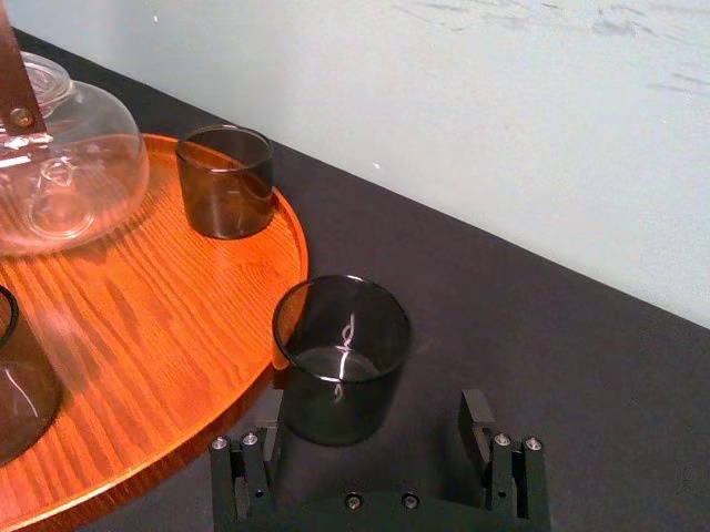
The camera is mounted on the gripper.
Pixel 635,355 appears at a camera distance of 28.5 cm.
Pixel 340,184 lies at roughly 40.2 cm from the camera.
Between pixel 185,313 and pixel 141,398, the one lying at greater depth is pixel 185,313.
Relative to the camera, pixel 358,488 sits at a depth of 20.2 cm.
Measured point to point, pixel 358,488 and pixel 681,413 are 19.8 cm apart.
In camera coordinates, pixel 681,413 has a depth of 25.4 cm.
Seen from the camera, pixel 683,44 lies at a depth of 25.2 cm.
